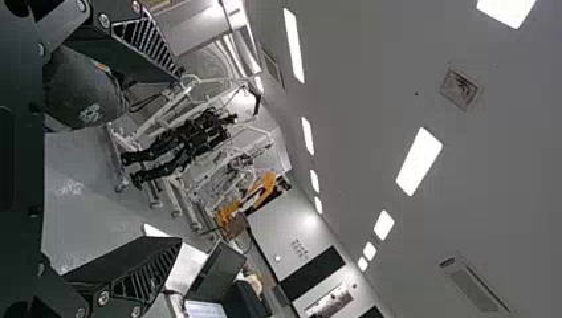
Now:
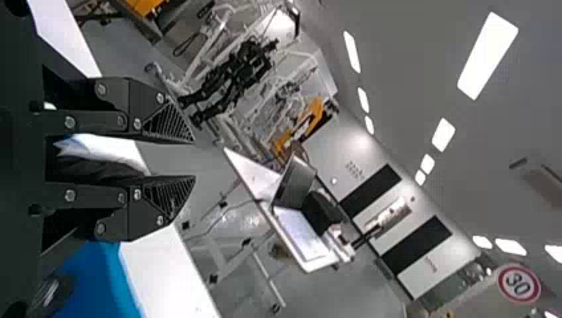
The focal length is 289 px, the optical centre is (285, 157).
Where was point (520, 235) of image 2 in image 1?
out of view
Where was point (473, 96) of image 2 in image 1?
[410, 192]
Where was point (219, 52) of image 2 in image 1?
[177, 115]
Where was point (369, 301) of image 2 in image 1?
out of view
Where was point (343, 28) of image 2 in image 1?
[301, 114]
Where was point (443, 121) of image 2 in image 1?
[384, 212]
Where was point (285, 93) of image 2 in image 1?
[238, 164]
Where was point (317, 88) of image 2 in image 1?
[271, 163]
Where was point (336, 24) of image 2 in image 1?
[295, 109]
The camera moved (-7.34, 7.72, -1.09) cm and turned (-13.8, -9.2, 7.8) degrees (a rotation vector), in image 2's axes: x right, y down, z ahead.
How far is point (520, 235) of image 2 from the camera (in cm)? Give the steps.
Match in image 1: out of view, so can't triangulate
Estimated depth ≈ 508.8 cm
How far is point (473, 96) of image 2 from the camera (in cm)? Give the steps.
Match in image 1: (410, 192)
Lens distortion: small
Without the rotation = (410, 192) rotated by (13.8, 9.2, -7.8) degrees = (470, 100)
Disparity in y = 100 − 96 = 4 px, too small to triangulate
Estimated depth ≈ 321.4 cm
